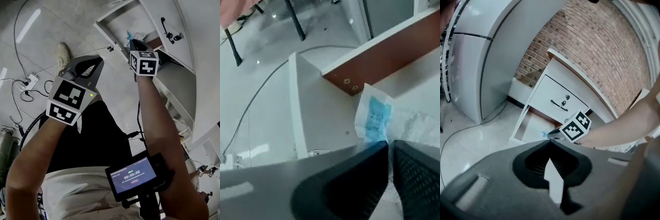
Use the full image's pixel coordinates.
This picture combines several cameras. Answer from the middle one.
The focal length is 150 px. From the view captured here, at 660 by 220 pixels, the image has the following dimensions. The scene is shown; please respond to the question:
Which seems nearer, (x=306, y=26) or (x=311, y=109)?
(x=311, y=109)

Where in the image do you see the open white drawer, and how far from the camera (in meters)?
(305, 106), 0.187 meters

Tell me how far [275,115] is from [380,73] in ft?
2.051

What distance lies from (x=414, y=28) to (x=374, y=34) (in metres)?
0.485

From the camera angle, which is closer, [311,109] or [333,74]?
[311,109]

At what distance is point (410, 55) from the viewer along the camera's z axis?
24.6 cm

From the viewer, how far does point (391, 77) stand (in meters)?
0.290

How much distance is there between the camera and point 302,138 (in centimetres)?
16.4

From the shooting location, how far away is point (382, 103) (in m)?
0.121

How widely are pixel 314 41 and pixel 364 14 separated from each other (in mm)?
418

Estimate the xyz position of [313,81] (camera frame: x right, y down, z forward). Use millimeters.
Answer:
(-24, -39, 225)

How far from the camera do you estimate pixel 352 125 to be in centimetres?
27.0

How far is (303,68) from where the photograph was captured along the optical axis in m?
0.213

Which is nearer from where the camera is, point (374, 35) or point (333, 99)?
point (333, 99)

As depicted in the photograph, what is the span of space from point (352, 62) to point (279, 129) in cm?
59.7

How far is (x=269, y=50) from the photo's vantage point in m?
1.013

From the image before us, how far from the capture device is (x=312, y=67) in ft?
0.775

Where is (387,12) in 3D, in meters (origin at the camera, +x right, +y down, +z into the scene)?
(0.215, -0.401, 0.519)

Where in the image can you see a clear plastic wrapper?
(416, 127)
